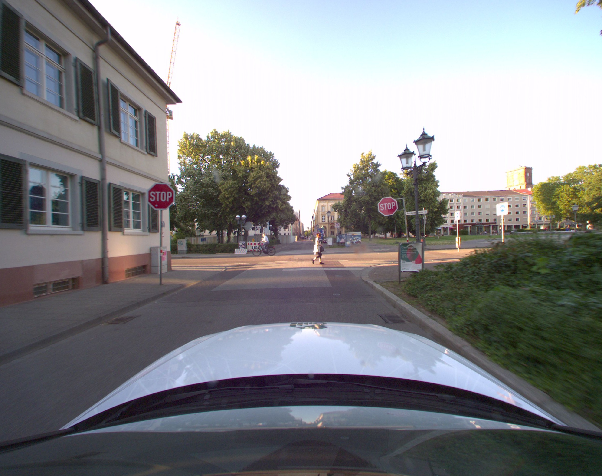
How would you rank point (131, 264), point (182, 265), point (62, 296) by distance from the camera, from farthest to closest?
point (182, 265), point (131, 264), point (62, 296)

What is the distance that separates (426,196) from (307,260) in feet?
61.2

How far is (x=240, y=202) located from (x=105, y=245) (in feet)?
59.3

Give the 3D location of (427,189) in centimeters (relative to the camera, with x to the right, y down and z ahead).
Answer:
(1387, -528, 2555)

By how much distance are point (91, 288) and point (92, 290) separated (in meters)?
0.29

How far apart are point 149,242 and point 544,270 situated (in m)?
12.1

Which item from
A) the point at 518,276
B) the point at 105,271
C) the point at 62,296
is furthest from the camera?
the point at 105,271

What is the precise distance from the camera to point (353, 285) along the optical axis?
6.99m

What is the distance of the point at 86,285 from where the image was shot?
22.3ft

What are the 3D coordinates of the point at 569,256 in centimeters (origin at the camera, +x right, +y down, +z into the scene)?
(439, 33, 374)

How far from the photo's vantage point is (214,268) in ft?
39.3

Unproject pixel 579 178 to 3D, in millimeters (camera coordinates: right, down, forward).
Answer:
(93178, -19407, 76443)

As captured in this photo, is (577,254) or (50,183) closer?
(577,254)

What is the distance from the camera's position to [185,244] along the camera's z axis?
22260 millimetres

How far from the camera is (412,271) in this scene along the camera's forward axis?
255 inches

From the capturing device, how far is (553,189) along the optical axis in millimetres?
78752

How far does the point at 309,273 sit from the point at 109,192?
761cm

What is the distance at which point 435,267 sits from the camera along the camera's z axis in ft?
18.6

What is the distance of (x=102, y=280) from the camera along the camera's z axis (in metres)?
7.35

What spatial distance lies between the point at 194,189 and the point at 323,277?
69.0 feet

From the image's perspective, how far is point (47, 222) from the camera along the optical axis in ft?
19.9

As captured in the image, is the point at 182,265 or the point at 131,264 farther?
the point at 182,265

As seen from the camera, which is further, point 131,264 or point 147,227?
point 147,227
